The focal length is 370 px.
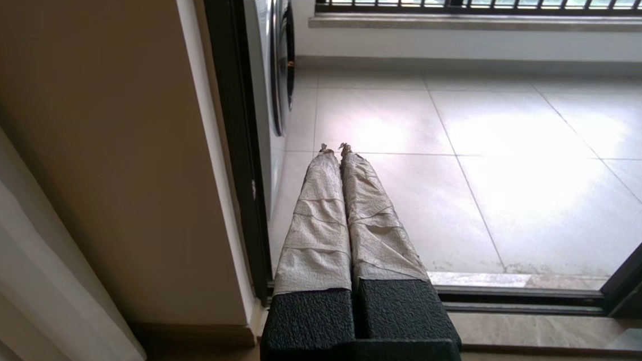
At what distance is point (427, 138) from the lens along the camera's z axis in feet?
5.447

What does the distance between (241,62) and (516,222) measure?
1154mm

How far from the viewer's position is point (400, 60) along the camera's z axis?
217.9 centimetres

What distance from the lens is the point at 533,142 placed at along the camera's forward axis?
163.6 cm

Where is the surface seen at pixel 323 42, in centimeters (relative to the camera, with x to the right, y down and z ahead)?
(1.3, -79.3, 211.8)

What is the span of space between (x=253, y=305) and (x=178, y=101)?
1.898 ft

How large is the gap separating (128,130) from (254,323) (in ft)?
1.859

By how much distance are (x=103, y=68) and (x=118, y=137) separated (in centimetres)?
10.0

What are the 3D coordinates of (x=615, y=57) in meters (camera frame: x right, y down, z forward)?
(1.662, -0.698, 2.127)

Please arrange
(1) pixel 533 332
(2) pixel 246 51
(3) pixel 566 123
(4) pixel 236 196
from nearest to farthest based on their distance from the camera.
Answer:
(2) pixel 246 51 → (4) pixel 236 196 → (1) pixel 533 332 → (3) pixel 566 123

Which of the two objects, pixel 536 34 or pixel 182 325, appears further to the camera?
pixel 536 34

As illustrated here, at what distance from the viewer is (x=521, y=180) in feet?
4.778

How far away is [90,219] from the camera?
1.929 ft

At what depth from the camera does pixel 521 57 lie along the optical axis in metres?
2.154

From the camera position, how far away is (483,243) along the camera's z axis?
1229 millimetres

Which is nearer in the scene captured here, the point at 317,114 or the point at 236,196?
the point at 236,196

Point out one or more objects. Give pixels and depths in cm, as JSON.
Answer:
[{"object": "curtain", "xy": [18, 257], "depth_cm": 46.0}]

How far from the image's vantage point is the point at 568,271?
3.802 feet
